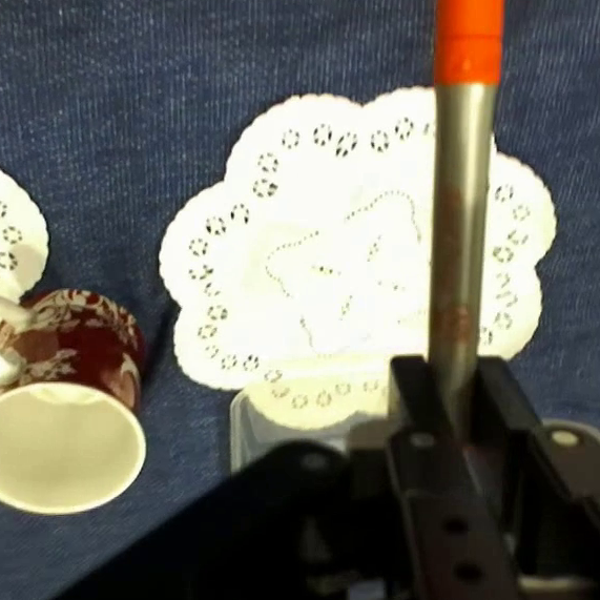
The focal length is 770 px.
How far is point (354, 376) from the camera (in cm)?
52.2
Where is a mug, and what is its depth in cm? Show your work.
Position in the image: (54, 442)
Edges: (55, 291), (55, 513)
Apparent size = 513 - 291 = 222 px
Physical size: about 12.6 cm
Depth = focal length * physical size / apparent size = 770 * 12.6 / 222 = 43.7 cm
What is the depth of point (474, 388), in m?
0.157
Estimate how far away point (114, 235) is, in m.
0.441
